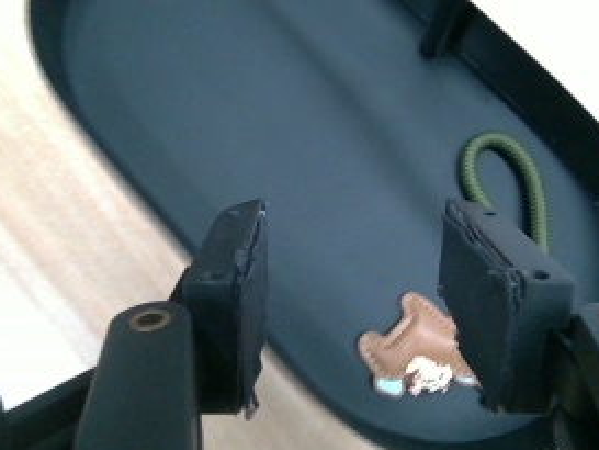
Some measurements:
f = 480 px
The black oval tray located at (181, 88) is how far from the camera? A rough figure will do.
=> 9 inches from the camera.
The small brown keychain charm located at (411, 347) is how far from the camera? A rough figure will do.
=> 8 inches from the camera.
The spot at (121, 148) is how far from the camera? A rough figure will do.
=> 9 inches from the camera.
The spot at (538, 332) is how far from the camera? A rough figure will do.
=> 3 inches from the camera.
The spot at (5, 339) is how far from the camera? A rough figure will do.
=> 8 inches from the camera.
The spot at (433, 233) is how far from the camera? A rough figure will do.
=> 8 inches from the camera.
